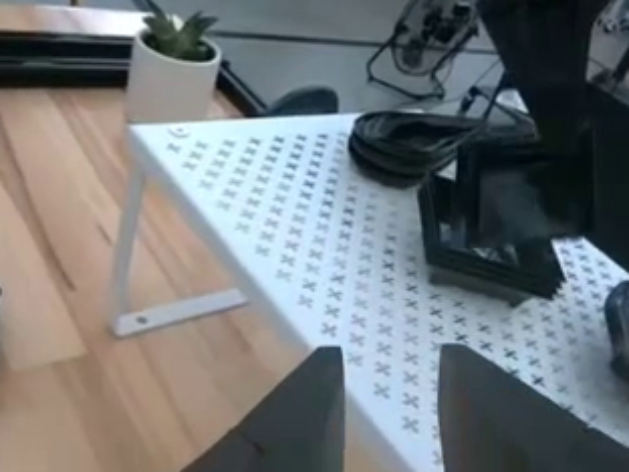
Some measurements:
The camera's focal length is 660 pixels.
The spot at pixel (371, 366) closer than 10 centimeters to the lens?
no
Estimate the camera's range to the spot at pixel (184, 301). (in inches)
About 17.3 inches from the camera.
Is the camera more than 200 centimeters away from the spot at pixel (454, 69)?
yes
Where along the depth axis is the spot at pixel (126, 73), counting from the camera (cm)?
64.2 centimeters.
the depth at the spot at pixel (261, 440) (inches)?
2.7 inches or so.
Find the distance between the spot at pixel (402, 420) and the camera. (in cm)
Its depth is about 22.7 centimeters.
